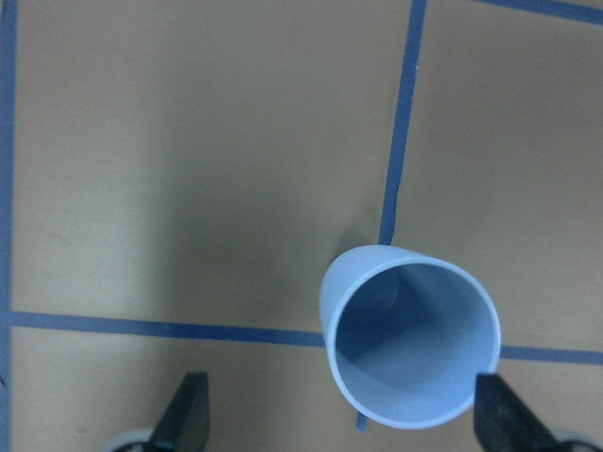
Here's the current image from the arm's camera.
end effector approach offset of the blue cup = 4.9 inches
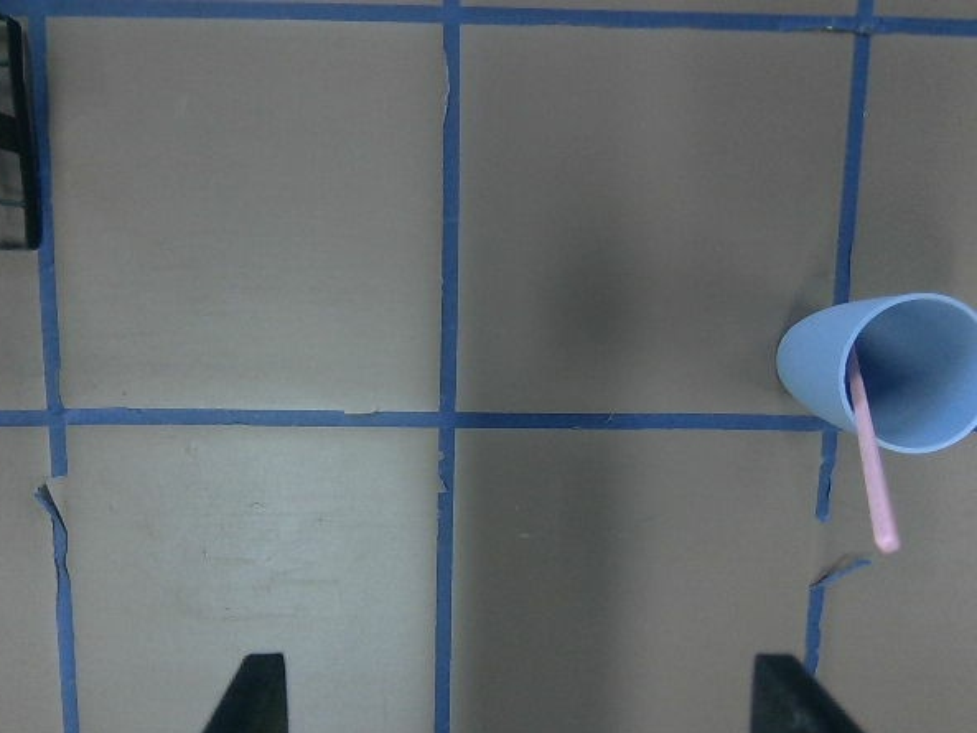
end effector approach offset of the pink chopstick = 7.9 inches
